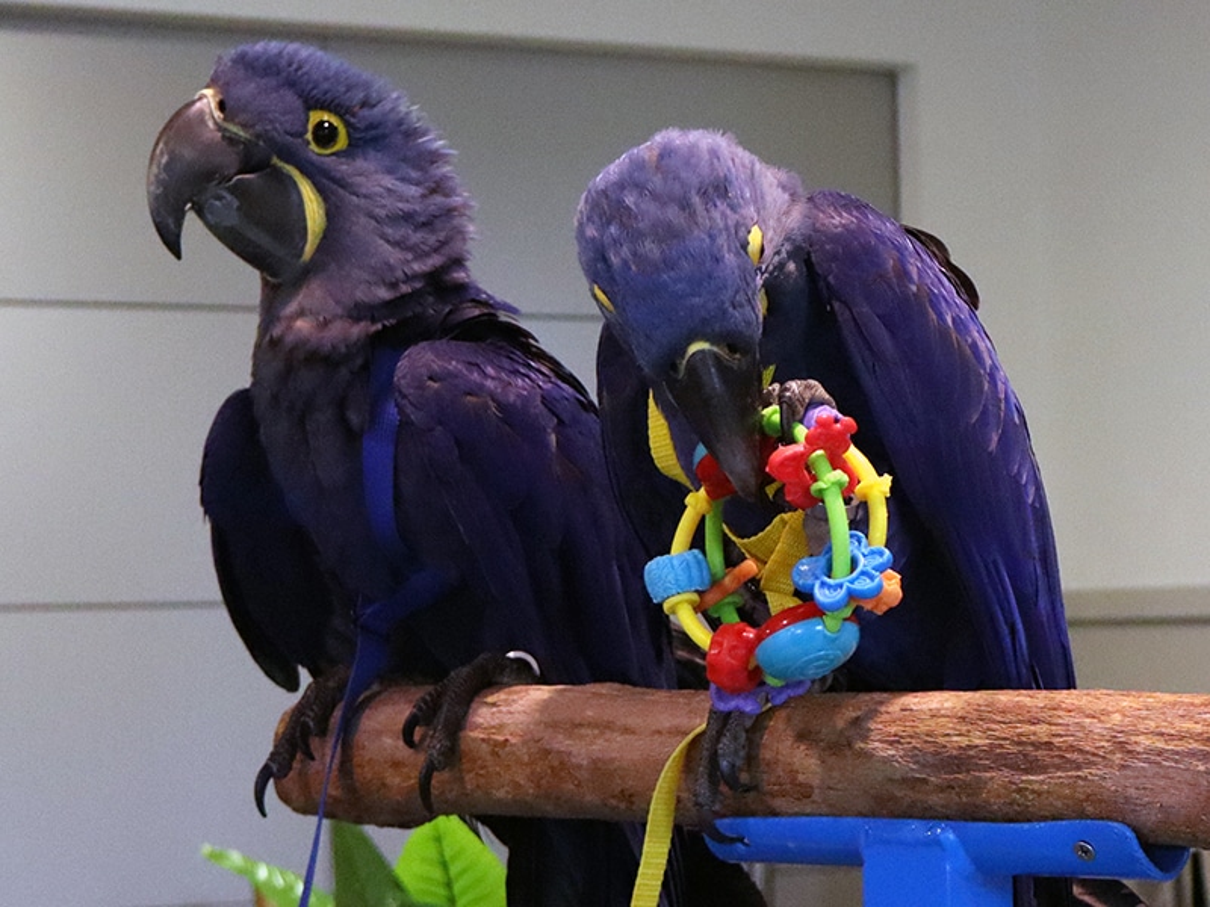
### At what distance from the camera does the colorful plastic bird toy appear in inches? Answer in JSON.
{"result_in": 39.4}

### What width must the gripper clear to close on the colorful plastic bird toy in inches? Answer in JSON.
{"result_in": 3.9}

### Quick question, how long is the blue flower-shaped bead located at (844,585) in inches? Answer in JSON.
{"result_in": 1.7}

